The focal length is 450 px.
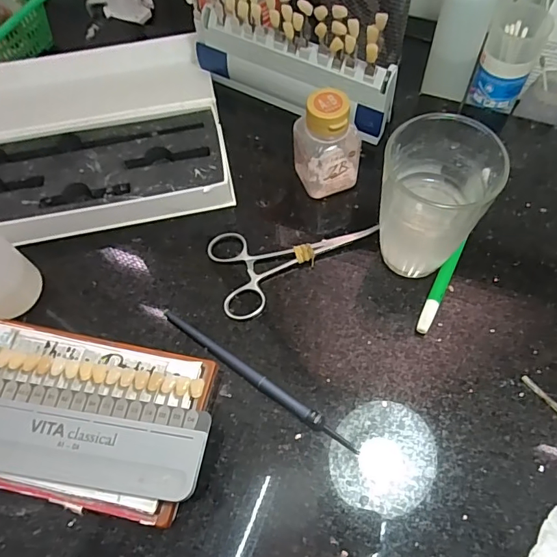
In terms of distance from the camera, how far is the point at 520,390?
27.0cm

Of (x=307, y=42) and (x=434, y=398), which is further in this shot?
(x=307, y=42)

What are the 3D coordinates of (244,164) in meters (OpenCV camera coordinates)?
(-0.027, -0.091, 0.374)

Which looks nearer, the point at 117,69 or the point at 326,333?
the point at 326,333

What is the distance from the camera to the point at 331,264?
0.325 metres

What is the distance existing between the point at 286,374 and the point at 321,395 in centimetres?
2.6

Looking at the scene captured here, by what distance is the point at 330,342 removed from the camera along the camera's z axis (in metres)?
0.295

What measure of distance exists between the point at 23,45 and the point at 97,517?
1.667 ft

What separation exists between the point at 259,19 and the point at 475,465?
0.348m

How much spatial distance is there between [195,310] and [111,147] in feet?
0.495

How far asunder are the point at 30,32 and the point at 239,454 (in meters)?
0.521

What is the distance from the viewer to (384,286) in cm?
31.3

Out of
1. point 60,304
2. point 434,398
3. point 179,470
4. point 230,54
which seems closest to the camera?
point 179,470

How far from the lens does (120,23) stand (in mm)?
491

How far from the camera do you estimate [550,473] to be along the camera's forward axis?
24.5 cm

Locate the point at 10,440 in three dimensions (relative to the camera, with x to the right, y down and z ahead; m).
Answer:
(-0.150, 0.092, 0.253)

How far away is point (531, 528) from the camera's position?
23.2 centimetres

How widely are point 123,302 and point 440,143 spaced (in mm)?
235

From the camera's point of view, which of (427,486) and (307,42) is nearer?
(427,486)

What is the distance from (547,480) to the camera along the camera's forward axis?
0.243 meters

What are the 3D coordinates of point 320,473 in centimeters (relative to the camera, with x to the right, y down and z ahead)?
(2.5, 11.6, 25.5)

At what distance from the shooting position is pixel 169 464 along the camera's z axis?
23.9cm

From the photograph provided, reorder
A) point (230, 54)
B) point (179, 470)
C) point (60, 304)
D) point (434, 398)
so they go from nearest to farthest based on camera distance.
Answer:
point (179, 470)
point (434, 398)
point (60, 304)
point (230, 54)
